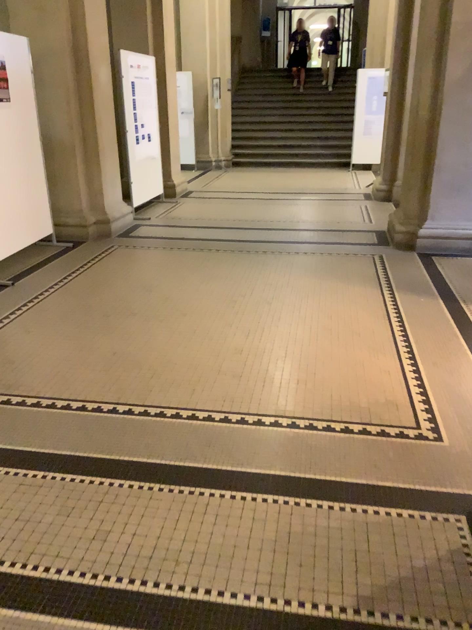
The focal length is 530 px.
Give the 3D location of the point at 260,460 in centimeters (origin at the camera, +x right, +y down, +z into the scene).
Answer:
(11, 63, 218)

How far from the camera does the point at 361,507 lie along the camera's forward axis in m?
1.91

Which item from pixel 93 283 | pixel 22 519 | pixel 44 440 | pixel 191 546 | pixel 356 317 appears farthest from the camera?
pixel 93 283

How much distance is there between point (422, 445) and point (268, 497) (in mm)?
748

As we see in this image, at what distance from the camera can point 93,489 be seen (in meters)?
2.02

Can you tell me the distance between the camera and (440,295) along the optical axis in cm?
393

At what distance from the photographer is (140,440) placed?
2.32m

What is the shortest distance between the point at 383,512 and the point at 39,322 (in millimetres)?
2605

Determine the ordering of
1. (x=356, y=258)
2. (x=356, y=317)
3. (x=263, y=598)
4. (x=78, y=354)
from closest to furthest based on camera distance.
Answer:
(x=263, y=598)
(x=78, y=354)
(x=356, y=317)
(x=356, y=258)

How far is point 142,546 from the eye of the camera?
1.76 metres

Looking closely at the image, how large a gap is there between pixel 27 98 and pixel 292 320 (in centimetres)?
323

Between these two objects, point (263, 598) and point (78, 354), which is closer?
point (263, 598)

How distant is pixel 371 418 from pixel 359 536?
29.3 inches

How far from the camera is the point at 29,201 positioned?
4.88 meters

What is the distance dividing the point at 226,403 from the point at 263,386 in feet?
0.81

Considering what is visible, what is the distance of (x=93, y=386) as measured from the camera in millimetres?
2775

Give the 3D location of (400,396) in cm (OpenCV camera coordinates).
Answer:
(83, 44, 263)

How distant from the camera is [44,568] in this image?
66.2 inches

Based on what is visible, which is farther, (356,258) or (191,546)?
(356,258)

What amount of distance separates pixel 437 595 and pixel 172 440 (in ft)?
3.90

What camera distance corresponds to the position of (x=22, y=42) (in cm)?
468

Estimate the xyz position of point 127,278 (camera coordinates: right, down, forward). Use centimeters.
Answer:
(-90, -25, 442)
